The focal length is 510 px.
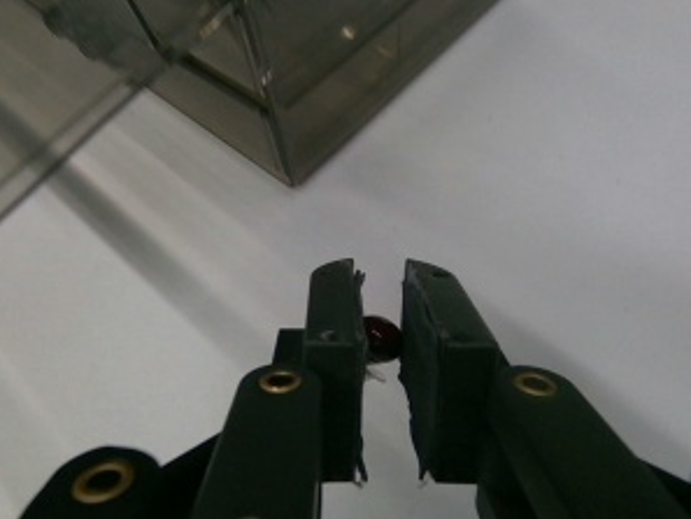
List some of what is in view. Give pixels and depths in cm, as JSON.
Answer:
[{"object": "bead", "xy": [382, 333], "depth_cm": 9.4}]

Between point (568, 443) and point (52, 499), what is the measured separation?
55 millimetres

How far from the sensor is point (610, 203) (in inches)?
6.41

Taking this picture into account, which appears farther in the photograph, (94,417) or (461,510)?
(94,417)

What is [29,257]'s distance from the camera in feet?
0.570

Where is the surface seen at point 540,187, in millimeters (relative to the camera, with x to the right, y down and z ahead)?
(64, -24, 168)

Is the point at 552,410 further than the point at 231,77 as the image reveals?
No

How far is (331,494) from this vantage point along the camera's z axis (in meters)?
0.128

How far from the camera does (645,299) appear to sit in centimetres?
14.6

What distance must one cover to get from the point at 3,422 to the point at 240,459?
0.439 feet

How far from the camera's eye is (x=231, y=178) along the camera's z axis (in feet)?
0.593

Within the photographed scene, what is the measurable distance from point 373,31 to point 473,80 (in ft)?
0.174

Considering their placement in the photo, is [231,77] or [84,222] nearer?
[231,77]

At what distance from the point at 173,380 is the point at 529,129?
0.145 metres

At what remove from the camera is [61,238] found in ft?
0.577

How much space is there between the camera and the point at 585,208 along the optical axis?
16.3cm

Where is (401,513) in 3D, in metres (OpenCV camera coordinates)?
(0.014, 0.063, 0.125)

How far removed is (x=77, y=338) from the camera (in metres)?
0.157
